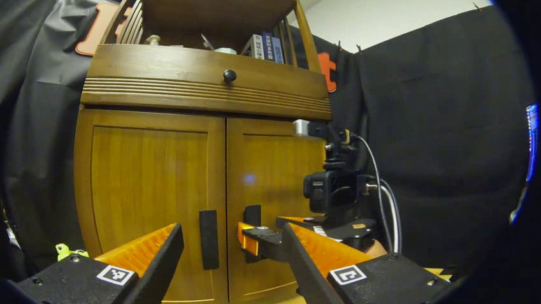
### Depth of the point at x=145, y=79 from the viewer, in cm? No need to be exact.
About 27 centimetres.

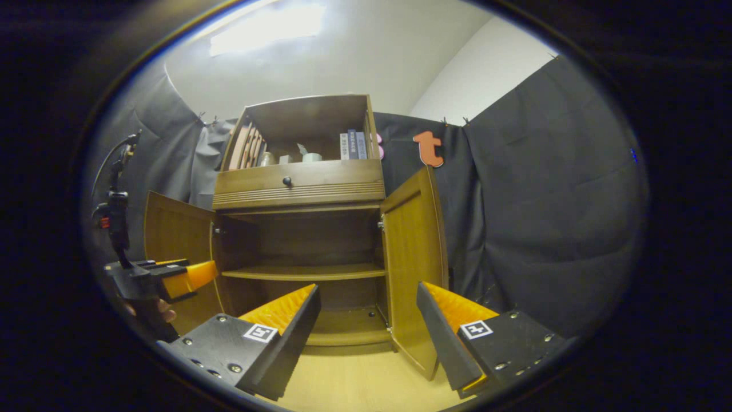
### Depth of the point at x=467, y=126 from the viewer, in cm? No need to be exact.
About 114 centimetres.

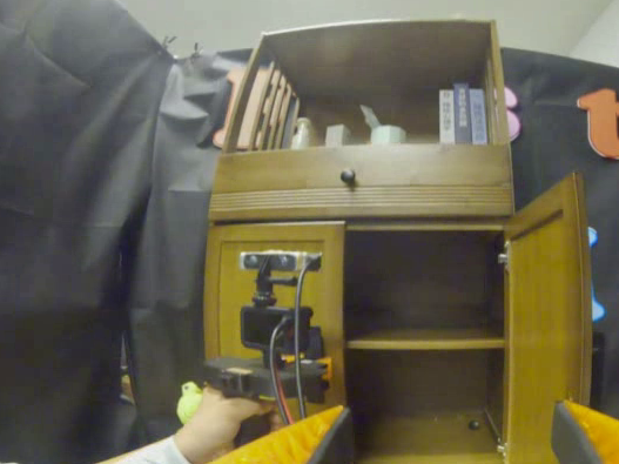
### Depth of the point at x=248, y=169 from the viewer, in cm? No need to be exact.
About 71 centimetres.

